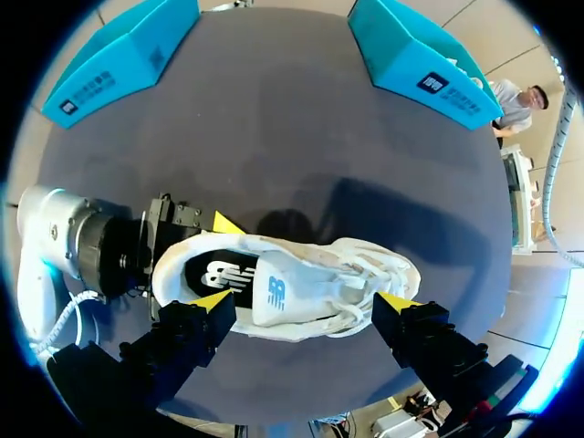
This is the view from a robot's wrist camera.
From the viewpoint of this photo, the shoe located at [301, 284] is 15.0 cm away.
Pixel [217, 199] is at a depth of 21.9 cm.
Seen from the camera, pixel [326, 101] lies at a depth of 25.6 cm.
The estimated depth of pixel [298, 222] from the camera is 23.9 cm.
